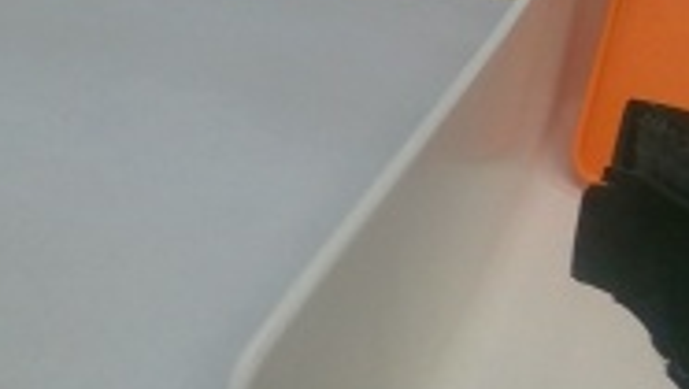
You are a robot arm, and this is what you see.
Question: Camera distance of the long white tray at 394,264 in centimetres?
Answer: Approx. 16.5 centimetres

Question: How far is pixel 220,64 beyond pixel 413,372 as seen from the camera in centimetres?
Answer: Approx. 16.0 centimetres

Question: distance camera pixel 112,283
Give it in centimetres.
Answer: Approx. 25.3 centimetres

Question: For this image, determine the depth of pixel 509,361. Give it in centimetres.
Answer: Approx. 24.3 centimetres

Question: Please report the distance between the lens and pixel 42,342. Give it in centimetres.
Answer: Approx. 23.2 centimetres

